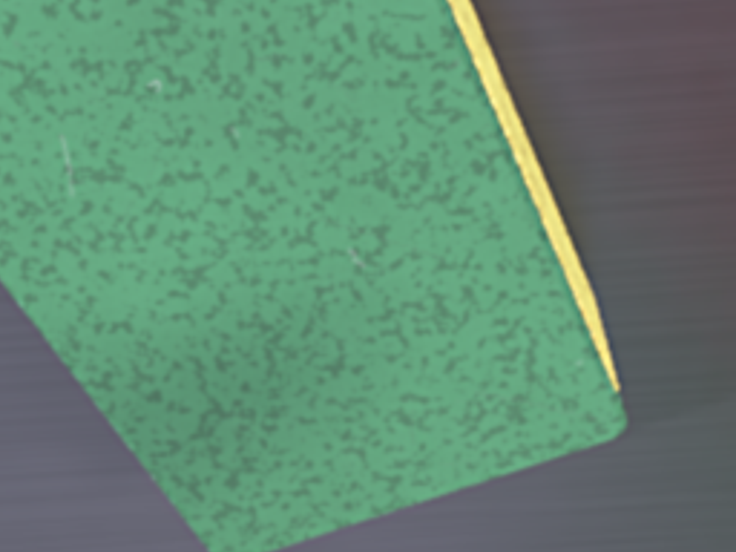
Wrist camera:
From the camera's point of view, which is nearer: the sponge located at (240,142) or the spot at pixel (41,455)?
sponge located at (240,142)

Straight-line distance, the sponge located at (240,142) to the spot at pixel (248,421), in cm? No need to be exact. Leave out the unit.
5

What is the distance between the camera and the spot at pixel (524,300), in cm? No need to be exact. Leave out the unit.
21

